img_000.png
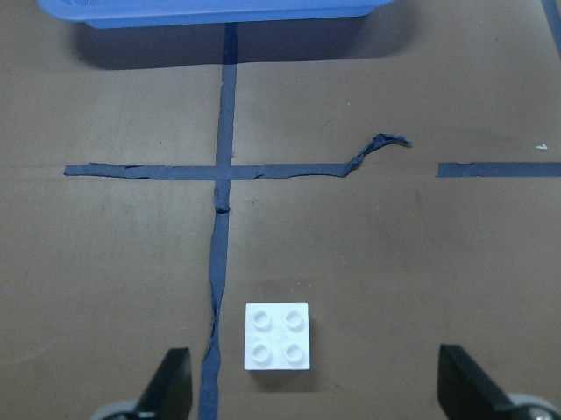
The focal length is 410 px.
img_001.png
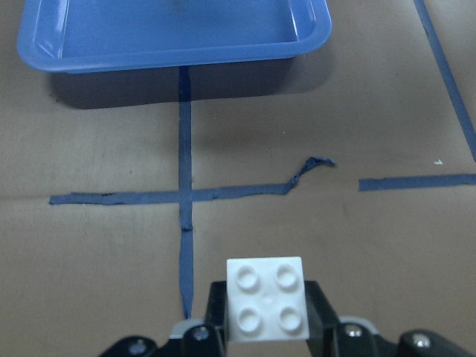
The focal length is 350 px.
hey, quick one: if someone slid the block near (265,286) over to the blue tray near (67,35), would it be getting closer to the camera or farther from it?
farther
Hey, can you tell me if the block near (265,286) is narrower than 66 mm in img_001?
Yes.
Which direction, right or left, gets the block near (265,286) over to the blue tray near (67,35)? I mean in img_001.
left
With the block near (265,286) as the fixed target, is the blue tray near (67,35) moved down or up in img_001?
down
